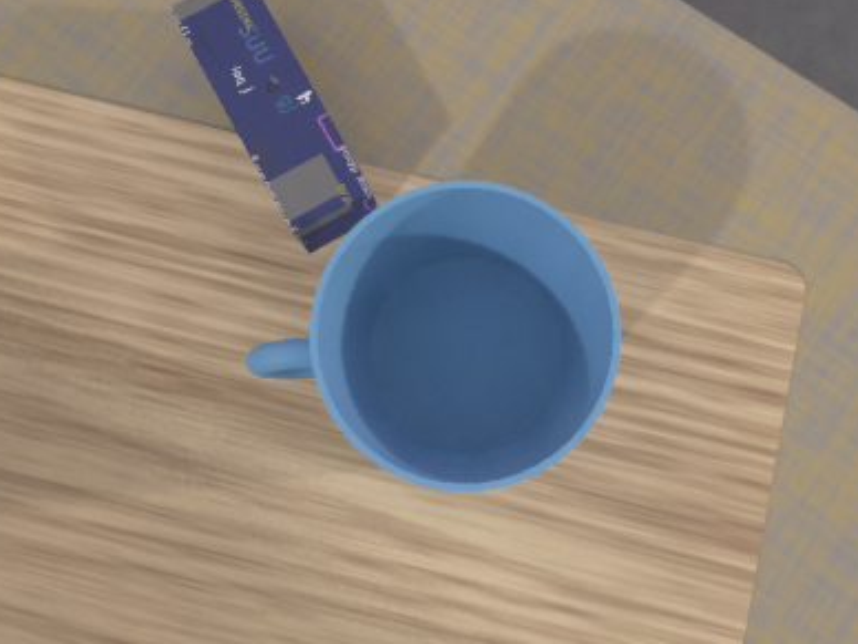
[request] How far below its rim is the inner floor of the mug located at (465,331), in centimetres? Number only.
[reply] 8.3
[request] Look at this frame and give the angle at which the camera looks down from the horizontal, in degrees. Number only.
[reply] 83
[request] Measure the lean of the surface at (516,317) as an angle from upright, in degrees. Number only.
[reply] 90
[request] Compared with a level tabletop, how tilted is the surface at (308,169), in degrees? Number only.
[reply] 0
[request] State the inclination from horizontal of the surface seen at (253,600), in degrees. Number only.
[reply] 0
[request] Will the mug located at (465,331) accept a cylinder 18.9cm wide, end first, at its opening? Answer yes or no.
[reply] no
